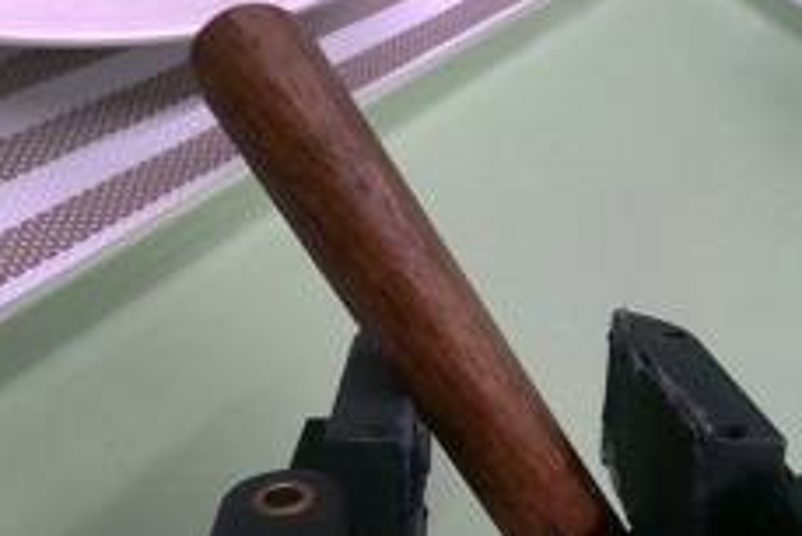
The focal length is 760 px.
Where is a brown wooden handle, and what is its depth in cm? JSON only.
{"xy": [295, 124], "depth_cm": 7.6}
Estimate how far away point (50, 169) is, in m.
0.172
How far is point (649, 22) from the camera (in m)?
0.300
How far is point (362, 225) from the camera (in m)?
0.077
